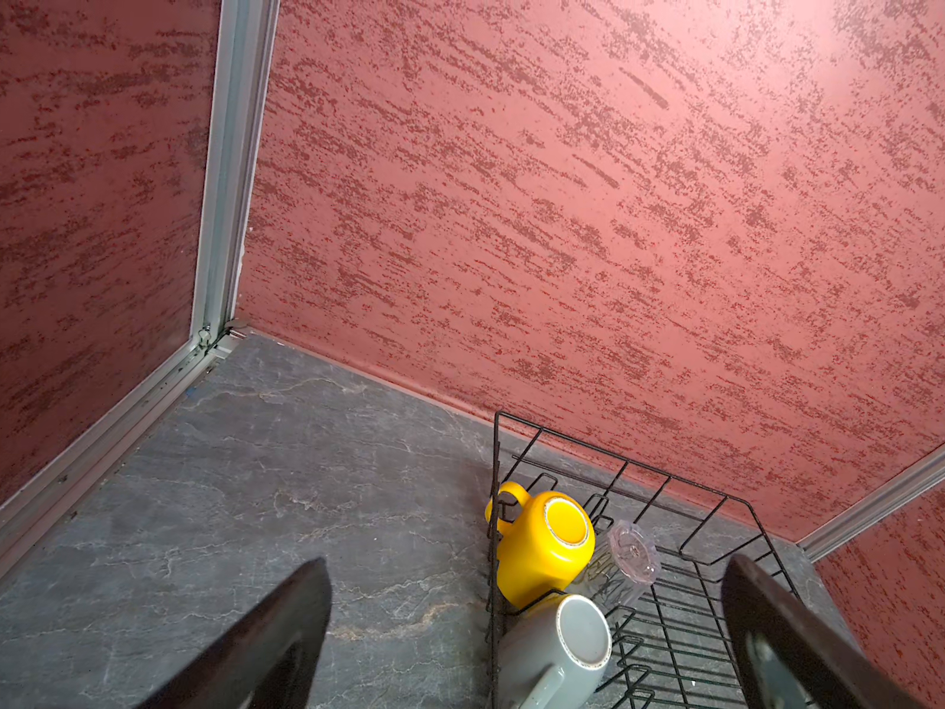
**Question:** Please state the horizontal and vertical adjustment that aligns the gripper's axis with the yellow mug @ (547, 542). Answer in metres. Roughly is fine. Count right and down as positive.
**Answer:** +0.02, +0.24

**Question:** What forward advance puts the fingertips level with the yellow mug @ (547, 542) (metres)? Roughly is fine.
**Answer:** 0.20

